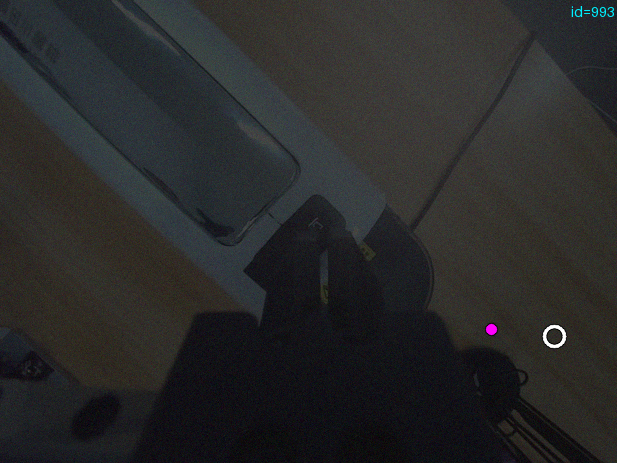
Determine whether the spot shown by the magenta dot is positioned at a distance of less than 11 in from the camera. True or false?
False.

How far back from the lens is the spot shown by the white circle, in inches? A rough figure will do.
About 14 in.

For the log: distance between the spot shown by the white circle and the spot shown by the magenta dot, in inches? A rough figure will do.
About 3 in.

